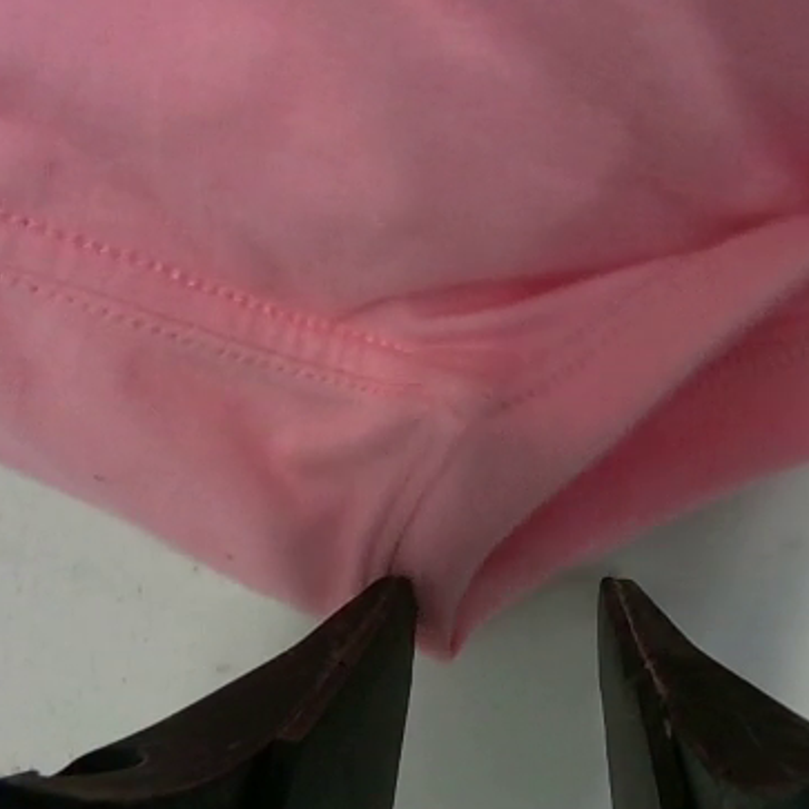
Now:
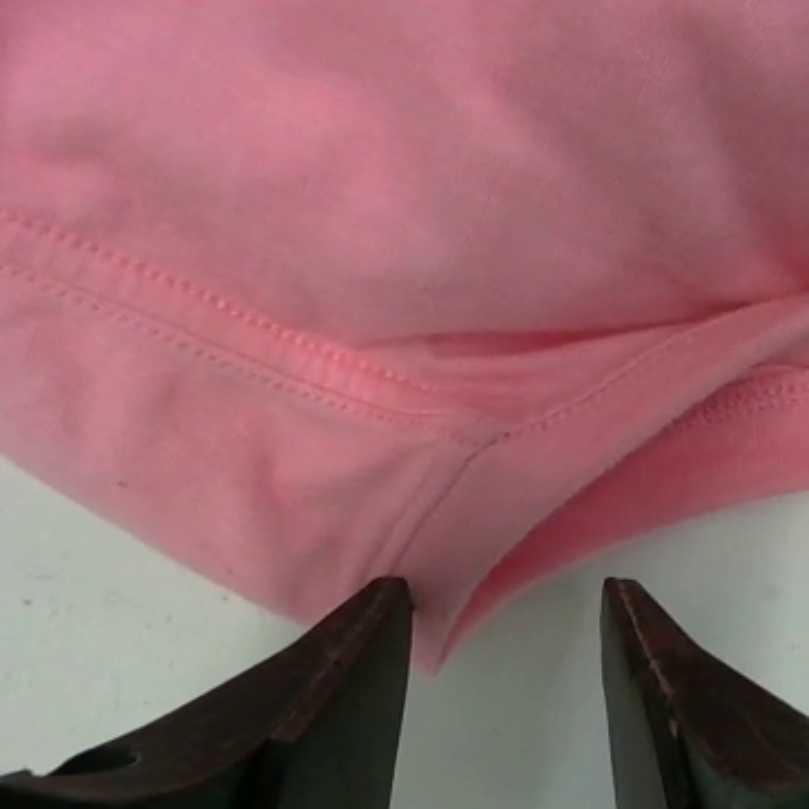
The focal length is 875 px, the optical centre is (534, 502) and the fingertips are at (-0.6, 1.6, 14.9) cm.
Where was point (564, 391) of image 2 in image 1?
[563, 345]
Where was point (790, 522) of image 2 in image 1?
out of view
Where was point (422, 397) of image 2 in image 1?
[407, 364]
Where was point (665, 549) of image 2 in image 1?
[692, 522]
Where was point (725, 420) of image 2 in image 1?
[757, 366]
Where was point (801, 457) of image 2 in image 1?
out of view
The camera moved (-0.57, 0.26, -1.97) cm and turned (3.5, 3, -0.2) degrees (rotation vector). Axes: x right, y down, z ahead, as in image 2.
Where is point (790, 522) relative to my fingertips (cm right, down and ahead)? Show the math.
Match in image 1: out of view, so can't triangulate
Estimated depth ~ 15.8 cm
Right of the camera = (x - centre x) * depth / focal length = (790 - 534) * 15.8 / 875 = 4.6 cm
Down from the camera = (y - centre y) * depth / focal length = (522 - 502) * 15.8 / 875 = 0.4 cm
From the fingertips = (right, down, depth) - fingertips = (4.6, 0.4, 15.8) - (-0.6, 1.6, 14.9) = (5.2, -1.2, 0.9) cm
Between the fingers? no
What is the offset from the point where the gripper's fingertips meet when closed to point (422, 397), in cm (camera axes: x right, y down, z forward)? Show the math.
Match in image 1: (407, 364)
Lens distortion: small
Corrected for the turn = (407, 364) rotated by (-3.5, -3, 0.2) degrees = (361, 417)
Shift in x = 361 - 422 = -61 px
Pixels from centre = 361 - 534 = -173 px
Depth = (focal length * move right - pixels from centre * move ahead) / shift = (875 * (-0.57) - (-173) * (-1.97)) / (-61) = (-498.75 - 340.81) / (-61) = -839.56 / (-61) = 13.8 cm
Right of the camera = (x - centre x) * depth / focal length = (422 - 534) * 13.8 / 875 = -1.8 cm
Down from the camera = (y - centre y) * depth / focal length = (397 - 502) * 13.8 / 875 = -1.7 cm
From the fingertips = (right, down, depth) - fingertips = (-1.8, -1.7, 13.8) - (-0.6, 1.6, 14.9) = (-1.2, -3.3, -1.1) cm
Between the fingers? no
